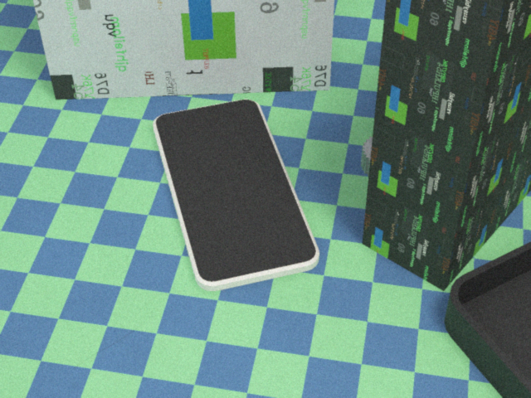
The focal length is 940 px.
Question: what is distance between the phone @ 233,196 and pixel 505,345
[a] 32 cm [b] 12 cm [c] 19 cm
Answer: c

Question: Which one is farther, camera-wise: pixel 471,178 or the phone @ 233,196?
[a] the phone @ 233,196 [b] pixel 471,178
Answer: a

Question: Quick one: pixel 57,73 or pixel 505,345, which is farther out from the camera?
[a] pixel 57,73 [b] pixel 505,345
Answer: a

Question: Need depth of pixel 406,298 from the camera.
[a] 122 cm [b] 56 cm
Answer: b

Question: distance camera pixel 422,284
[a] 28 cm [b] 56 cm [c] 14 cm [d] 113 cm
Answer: b

